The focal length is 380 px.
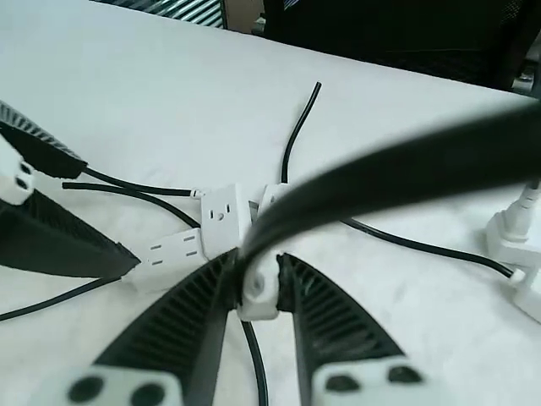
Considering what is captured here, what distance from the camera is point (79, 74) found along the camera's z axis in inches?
15.80

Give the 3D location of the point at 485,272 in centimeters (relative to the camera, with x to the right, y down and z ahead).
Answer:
(13.4, 4.5, 25.0)

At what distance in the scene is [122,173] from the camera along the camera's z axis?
1.008 ft

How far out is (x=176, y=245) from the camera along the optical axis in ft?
0.830

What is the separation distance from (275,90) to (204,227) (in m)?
0.187

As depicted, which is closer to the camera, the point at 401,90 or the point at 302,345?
the point at 302,345

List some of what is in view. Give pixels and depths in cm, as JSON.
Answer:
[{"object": "white plug", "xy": [258, 297], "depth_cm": 12.0}]

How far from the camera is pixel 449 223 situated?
27.5cm

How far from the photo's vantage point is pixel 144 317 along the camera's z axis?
9.4cm

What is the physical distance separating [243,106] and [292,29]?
0.344m

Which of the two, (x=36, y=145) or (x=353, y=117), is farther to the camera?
(x=353, y=117)

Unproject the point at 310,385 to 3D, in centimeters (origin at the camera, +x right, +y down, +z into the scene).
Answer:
(0.6, 3.6, 7.5)

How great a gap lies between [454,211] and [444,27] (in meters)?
0.365

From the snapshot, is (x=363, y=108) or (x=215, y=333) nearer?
(x=215, y=333)

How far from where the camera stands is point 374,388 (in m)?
0.072

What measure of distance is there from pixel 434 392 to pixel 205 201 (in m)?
0.212

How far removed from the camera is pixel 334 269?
25.1 cm

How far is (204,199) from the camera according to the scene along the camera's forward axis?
10.44 inches
